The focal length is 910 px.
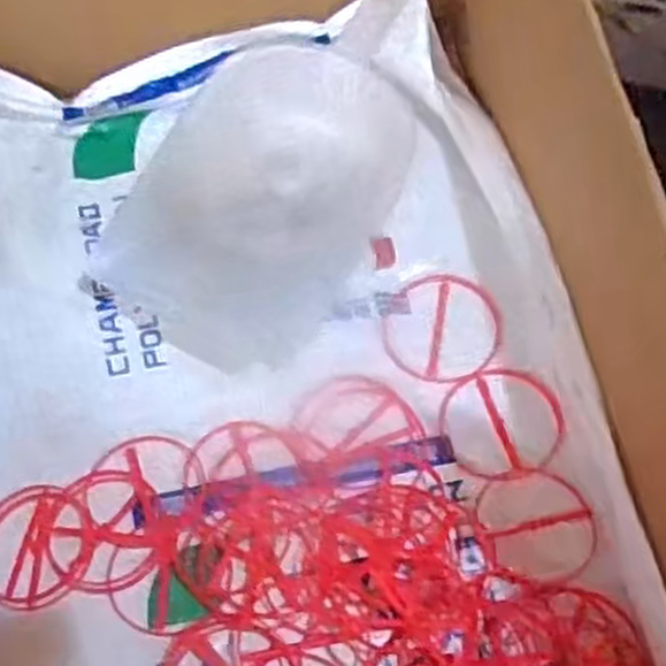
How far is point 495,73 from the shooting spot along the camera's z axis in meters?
0.676

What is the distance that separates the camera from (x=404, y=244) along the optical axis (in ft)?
2.214

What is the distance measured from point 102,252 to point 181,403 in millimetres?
119

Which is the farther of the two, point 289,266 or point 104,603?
point 289,266

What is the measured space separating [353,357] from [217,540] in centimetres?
16.4

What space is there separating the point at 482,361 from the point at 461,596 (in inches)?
6.55

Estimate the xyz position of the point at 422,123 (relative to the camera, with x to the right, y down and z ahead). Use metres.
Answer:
(0.061, -0.140, 0.683)

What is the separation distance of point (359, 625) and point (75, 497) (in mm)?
207

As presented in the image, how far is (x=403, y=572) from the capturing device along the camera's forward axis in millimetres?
576

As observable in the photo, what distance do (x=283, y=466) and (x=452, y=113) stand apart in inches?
10.76

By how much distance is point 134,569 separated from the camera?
573 mm

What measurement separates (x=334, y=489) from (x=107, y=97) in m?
0.322

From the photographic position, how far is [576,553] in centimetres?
58.0

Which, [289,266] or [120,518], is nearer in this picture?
[120,518]

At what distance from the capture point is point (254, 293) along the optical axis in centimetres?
66.2

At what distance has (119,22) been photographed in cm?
67.1

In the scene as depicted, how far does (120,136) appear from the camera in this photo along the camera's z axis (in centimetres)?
68.1

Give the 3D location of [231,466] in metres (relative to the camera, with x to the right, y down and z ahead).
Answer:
(-0.069, 0.092, 0.617)

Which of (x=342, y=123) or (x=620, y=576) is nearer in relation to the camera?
(x=620, y=576)

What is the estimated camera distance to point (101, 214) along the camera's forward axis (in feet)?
2.169

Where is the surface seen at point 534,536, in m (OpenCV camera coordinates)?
(0.131, 0.134, 0.591)
